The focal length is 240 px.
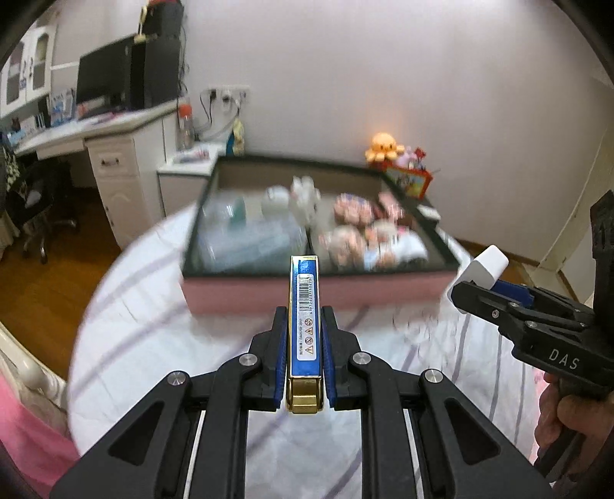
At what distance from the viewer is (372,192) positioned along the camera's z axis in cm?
39.4

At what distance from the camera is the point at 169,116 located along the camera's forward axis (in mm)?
893

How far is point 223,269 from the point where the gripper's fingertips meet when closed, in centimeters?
8.3

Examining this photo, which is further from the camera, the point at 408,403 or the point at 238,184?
the point at 238,184

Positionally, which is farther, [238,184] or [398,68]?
[398,68]

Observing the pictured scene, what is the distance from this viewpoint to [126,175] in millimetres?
777

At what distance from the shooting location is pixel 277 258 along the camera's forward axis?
0.655 feet

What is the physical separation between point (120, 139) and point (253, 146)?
0.752 meters

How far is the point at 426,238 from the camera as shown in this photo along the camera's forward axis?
0.276 m

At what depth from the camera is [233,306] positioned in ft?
0.620

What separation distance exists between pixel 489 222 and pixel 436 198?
670 mm

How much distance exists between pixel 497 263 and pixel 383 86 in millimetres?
1269

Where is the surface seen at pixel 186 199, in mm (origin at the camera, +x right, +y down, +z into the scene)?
(-566, -260, 1049)

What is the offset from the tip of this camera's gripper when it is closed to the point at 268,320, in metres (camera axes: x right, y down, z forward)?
(-0.029, 0.026, 0.074)

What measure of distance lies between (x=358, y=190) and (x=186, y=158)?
0.972m

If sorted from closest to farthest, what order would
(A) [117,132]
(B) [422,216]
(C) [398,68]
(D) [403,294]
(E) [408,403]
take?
(E) [408,403]
(D) [403,294]
(B) [422,216]
(A) [117,132]
(C) [398,68]

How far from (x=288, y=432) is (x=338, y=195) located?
0.347 meters

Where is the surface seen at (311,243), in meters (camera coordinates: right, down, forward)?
(0.012, -0.011, 0.285)

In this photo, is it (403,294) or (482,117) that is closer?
(403,294)

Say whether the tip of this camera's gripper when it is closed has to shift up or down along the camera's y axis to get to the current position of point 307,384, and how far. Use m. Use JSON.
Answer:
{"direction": "down", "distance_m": 0.017}

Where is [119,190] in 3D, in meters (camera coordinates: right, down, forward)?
(-0.836, -0.283, 0.823)

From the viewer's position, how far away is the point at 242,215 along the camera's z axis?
0.222 metres

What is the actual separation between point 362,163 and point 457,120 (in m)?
0.701

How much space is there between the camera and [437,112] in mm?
1033

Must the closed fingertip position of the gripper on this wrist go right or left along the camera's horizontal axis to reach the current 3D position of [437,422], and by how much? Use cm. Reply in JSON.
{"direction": "right", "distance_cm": 3.7}

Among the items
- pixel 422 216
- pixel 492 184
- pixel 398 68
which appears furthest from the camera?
pixel 492 184

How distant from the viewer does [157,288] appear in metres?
0.201
